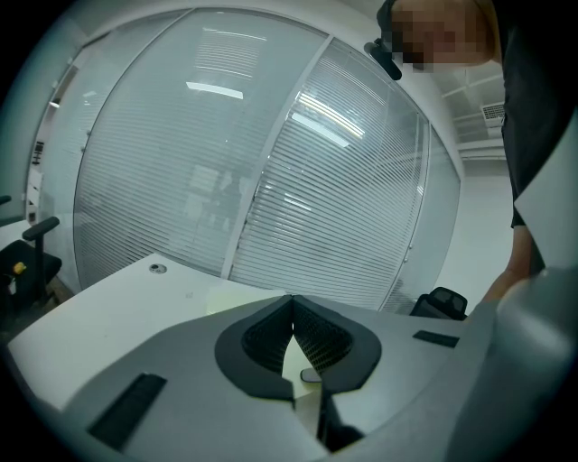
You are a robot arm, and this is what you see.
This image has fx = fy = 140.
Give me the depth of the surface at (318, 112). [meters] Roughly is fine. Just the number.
0.49
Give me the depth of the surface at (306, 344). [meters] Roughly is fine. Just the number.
0.08
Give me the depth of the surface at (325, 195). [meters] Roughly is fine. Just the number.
0.57
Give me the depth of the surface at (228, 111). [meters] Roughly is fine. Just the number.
0.41
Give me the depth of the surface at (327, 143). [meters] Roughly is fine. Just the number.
0.53
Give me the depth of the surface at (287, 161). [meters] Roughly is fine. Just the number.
0.51
